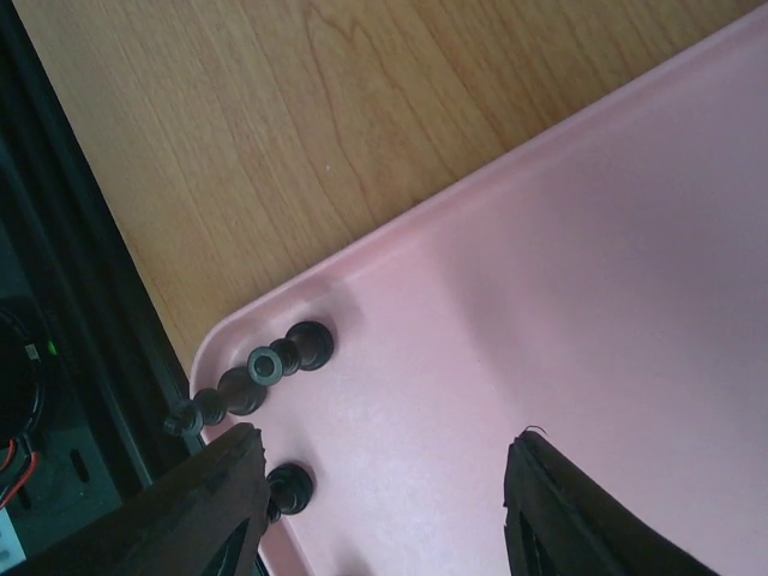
<question>gripper pushed 2.9 centimeters where it points... still short of the pink tray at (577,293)?
1. No
2. Yes</question>
<answer>2.</answer>
<question>Tell me whether the pink tray is left or right of the end effector.
1. right
2. left</question>
<answer>1.</answer>
